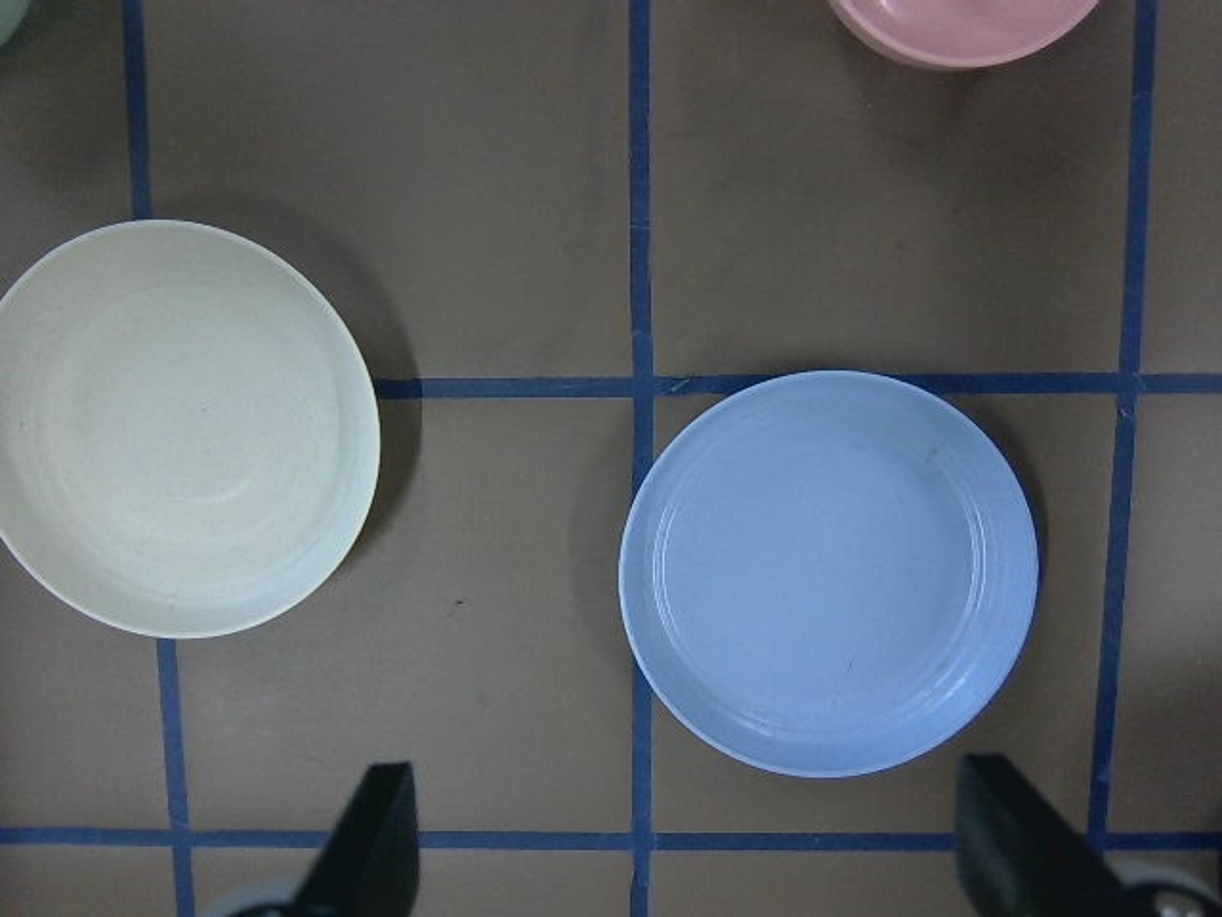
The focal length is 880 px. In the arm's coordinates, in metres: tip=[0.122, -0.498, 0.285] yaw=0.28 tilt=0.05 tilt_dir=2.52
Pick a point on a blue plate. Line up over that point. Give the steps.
Blue plate: at (829, 564)
Spot straight below the gripper: (658, 543)
Gap right in the image ~ 0.088 m
Gap up in the image ~ -0.014 m
Image right, in the arm's axes = (cos(yaw), sin(yaw)) = (cos(0.28), sin(0.28)) = (0.961, 0.276)
Image up, in the arm's axes = (-sin(yaw), cos(yaw)) = (-0.276, 0.961)
Move = gap right * image right + gap up * image up = 0.088 * (0.961, 0.276) + (-0.014) * (-0.276, 0.961) = (0.088, 0.011) m
Target = tip + move = (0.122, -0.498) + (0.088, 0.011) = (0.210, -0.487) m
Length of the move = sqrt(0.088**2 + 0.011**2) = 0.089 m
Already lined up (within 0.02 m)? 0.089 >= 0.02, so no
